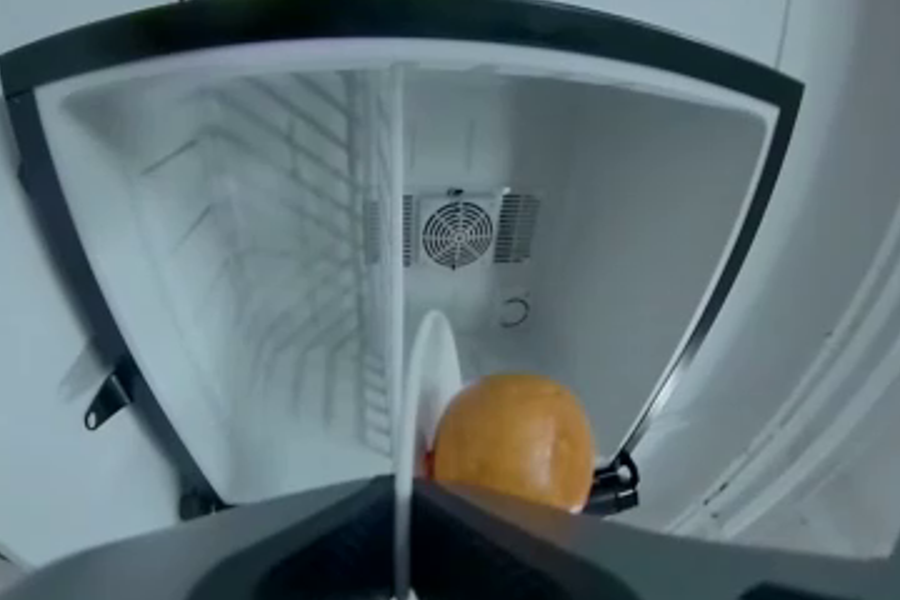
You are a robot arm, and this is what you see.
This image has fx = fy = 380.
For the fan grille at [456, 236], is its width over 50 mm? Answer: Yes.
